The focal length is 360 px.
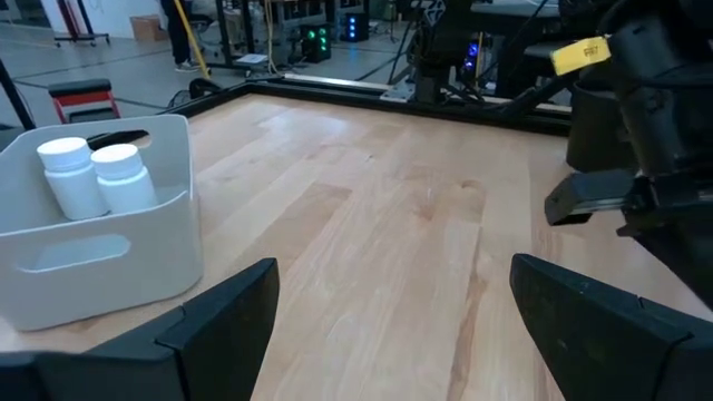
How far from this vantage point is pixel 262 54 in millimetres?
4782

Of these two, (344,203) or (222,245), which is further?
(344,203)

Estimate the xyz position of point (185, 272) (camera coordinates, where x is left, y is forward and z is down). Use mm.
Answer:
(128, 264, 50)

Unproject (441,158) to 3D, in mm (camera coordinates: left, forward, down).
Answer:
(-111, 488, -63)

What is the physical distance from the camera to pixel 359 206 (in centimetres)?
38.3

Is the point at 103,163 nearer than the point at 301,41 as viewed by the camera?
Yes

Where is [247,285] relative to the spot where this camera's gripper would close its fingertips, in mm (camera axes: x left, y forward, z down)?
(37, -24, 0)

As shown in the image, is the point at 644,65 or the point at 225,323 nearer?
the point at 225,323

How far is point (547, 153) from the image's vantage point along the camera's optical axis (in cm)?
51.2

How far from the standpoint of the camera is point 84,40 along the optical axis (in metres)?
5.420

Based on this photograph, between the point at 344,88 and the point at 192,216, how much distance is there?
0.540 m

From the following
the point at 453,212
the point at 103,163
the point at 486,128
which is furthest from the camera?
the point at 486,128

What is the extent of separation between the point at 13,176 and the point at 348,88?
1.797 ft

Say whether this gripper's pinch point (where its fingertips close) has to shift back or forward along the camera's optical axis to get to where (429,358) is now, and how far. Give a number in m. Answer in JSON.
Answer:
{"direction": "forward", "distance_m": 0.122}

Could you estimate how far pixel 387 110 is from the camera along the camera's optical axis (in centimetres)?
65.3

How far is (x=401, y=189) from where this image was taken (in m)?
0.415

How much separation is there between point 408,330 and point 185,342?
0.209 m

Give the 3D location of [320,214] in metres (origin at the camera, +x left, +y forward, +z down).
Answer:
(0.040, 0.370, 0.010)

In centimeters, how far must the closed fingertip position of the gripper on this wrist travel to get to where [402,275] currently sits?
19.2

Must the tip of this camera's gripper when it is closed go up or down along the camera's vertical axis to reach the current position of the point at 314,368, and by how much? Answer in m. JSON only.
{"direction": "down", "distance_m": 0.083}

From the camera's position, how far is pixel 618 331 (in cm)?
6.8

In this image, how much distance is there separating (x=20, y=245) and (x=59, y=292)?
1.68 inches

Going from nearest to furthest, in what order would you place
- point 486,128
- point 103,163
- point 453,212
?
point 103,163 → point 453,212 → point 486,128

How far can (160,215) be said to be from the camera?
0.230m

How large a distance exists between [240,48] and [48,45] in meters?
3.216

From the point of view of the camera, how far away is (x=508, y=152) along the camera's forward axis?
51.4cm

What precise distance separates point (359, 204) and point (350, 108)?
1.087 feet
